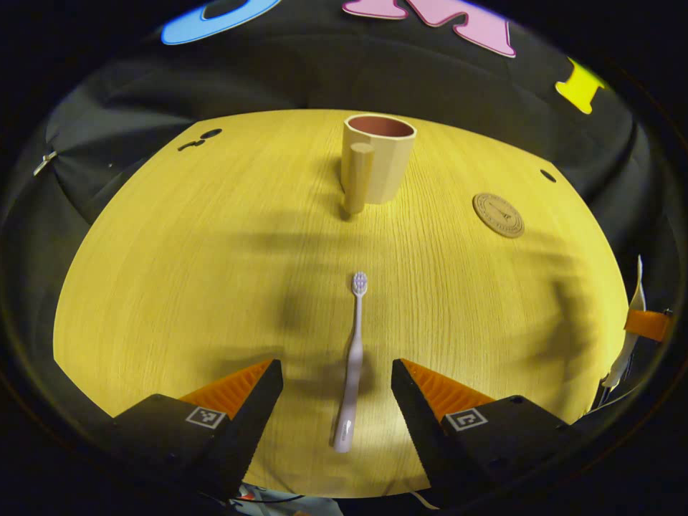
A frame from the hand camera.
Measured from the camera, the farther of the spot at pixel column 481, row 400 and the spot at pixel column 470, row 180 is the spot at pixel column 470, row 180.
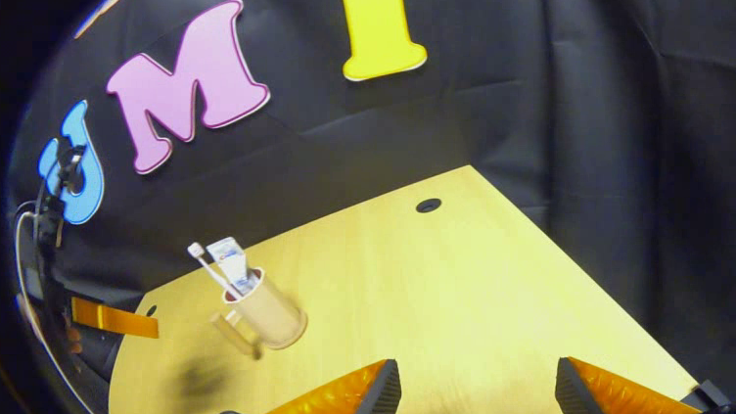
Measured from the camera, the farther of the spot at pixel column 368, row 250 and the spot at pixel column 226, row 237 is the spot at pixel column 226, row 237.
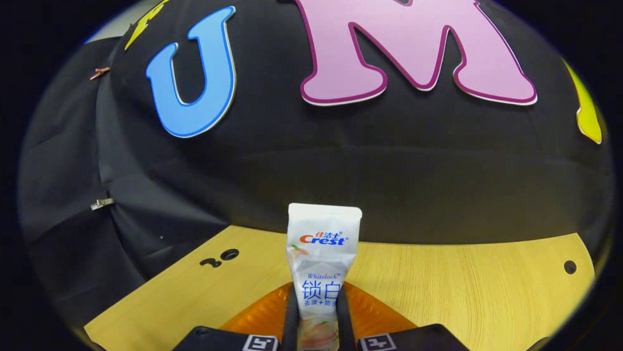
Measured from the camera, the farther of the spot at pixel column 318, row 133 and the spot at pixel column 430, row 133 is the spot at pixel column 318, row 133.
